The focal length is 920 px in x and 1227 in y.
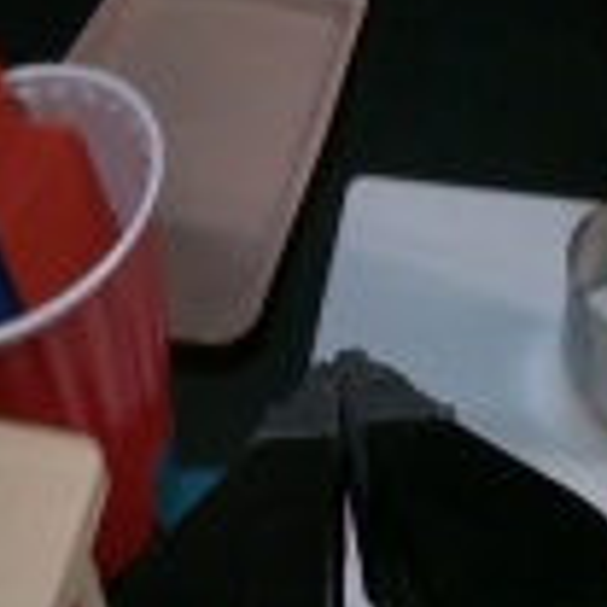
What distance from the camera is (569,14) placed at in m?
0.459

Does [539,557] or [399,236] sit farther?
[399,236]

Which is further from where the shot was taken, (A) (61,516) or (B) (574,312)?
(B) (574,312)

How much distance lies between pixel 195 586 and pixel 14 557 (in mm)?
125

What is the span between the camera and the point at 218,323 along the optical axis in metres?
0.357

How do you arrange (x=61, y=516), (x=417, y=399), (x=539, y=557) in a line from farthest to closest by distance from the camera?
1. (x=61, y=516)
2. (x=417, y=399)
3. (x=539, y=557)

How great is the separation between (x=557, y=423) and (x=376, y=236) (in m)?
0.100

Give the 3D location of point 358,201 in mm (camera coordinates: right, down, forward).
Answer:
(24, -33, 396)

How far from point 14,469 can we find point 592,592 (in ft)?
0.518

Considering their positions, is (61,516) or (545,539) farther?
(61,516)

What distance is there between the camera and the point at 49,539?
7.76 inches

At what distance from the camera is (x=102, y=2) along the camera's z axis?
0.487m

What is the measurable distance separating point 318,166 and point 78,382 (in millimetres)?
187

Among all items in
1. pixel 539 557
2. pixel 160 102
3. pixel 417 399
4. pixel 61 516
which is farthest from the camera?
pixel 160 102

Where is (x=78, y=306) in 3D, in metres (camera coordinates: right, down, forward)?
(-0.058, 0.000, 0.237)

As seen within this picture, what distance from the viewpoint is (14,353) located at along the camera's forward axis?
234 mm

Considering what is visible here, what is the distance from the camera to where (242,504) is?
0.097 m

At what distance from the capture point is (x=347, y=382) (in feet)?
0.421

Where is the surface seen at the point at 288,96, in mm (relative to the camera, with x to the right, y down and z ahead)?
(-7, -76, 442)

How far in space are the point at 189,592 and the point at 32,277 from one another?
0.738ft

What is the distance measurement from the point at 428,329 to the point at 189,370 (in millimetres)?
93

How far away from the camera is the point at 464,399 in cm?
33.3

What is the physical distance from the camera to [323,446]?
0.358 ft
